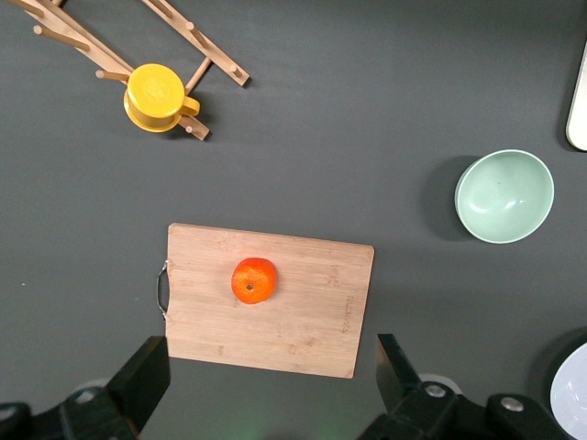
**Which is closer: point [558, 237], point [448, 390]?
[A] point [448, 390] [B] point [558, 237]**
A

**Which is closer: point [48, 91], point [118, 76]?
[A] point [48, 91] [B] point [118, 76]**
B

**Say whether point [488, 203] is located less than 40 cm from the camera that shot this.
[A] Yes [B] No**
B

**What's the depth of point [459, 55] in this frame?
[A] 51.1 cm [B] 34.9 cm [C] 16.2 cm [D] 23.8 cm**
A

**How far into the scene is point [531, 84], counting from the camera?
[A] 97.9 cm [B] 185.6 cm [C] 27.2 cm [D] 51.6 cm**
D

